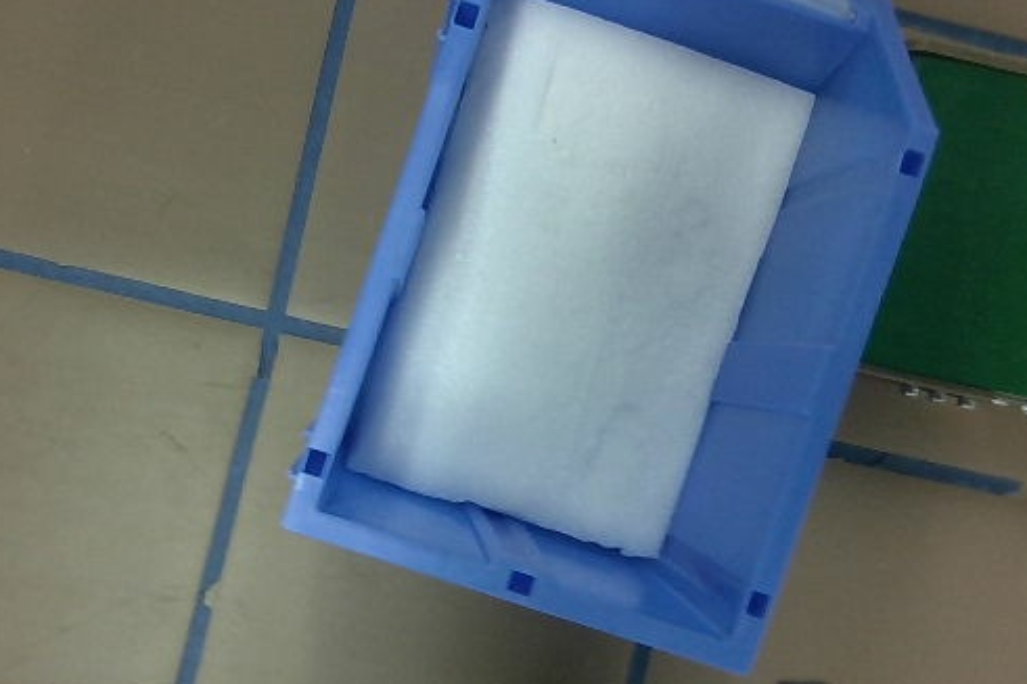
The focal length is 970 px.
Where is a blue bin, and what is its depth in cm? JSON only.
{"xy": [795, 26], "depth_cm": 47.0}
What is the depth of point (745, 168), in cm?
49.7
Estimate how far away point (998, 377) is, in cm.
46.0
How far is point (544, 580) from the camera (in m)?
0.392
